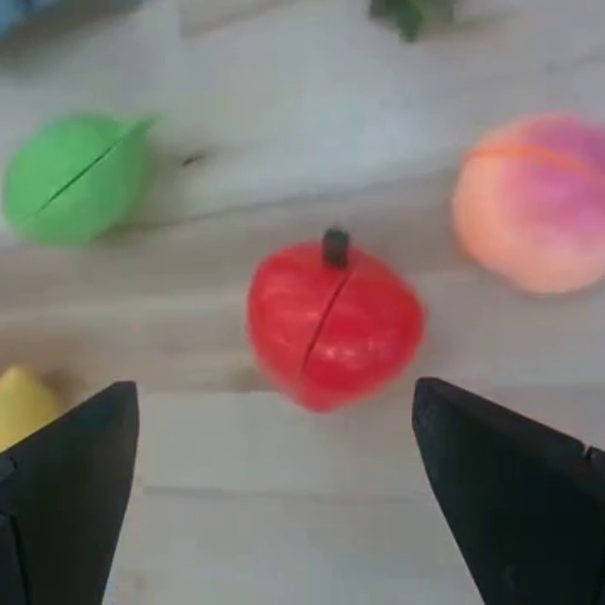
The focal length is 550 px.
1. If I tell someone standing where the camera is to look right of the red apple to find the peach, is that correct advice?
Yes
2. Turning the picture a quarter turn counterclockwise, is the red apple then below or above the peach?
Below
